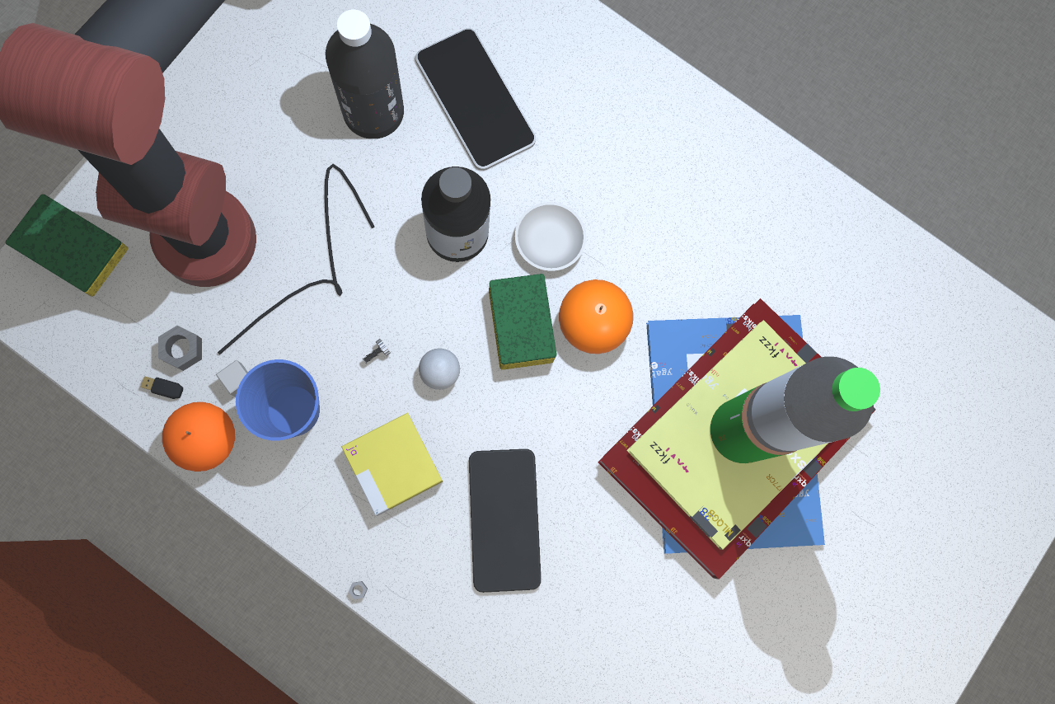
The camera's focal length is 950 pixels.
From where this photo was taken, how far away is the bottle at (x=813, y=405)?
1) 47.8 cm
2) 70.5 cm
2)

From where this photo was taken, how far away is the plug at (x=162, y=387)?
1) 149.4 cm
2) 230.4 cm
3) 96.9 cm
4) 62.9 cm
3)

I'd like to know the distance between the plug at (x=162, y=387) and the bottle at (x=813, y=405).
1) 137.3 cm
2) 30.1 cm
3) 293.3 cm
4) 64.3 cm
4)

